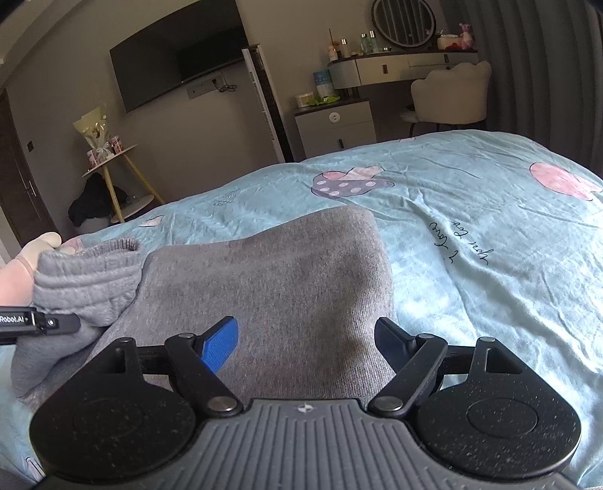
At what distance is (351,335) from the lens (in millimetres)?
183

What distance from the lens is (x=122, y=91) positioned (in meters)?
1.384

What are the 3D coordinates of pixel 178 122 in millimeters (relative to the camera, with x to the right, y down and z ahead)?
(-867, -921, 1639)

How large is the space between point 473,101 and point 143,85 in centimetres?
196.1

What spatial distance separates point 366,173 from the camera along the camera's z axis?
0.460 meters

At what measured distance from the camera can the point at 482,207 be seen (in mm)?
299

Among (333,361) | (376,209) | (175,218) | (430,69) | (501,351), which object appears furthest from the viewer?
(430,69)

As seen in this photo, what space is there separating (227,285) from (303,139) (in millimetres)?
1270

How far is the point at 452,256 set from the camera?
266mm

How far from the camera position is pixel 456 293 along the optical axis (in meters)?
0.232

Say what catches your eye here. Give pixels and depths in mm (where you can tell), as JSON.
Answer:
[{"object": "wall television", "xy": [177, 57], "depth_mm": 1327}, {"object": "chair", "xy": [449, 98], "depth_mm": 1036}, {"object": "grey pants", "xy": [271, 271], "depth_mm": 267}, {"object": "light blue bedspread", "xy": [471, 234], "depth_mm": 274}, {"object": "white nightstand", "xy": [335, 128], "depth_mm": 1327}, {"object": "small round side table", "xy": [109, 162]}]

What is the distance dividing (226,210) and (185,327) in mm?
312

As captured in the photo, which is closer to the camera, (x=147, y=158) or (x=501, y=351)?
(x=501, y=351)

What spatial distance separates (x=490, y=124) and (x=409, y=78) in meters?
0.551

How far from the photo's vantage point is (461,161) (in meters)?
0.414

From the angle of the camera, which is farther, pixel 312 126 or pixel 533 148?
pixel 312 126

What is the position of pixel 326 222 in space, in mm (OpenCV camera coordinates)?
(21, -35, 283)

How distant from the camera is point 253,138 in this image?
1.725 metres
